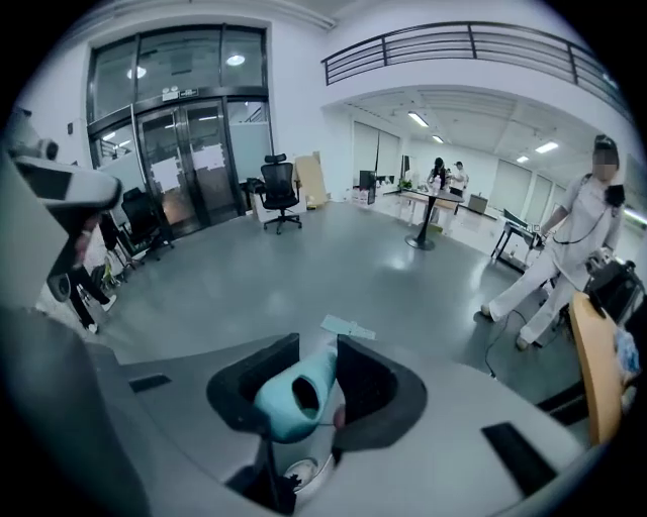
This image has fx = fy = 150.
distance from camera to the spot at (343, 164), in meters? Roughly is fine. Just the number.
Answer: 3.6
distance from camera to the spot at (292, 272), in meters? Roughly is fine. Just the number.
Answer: 1.4
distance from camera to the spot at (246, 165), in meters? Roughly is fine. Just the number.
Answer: 2.5
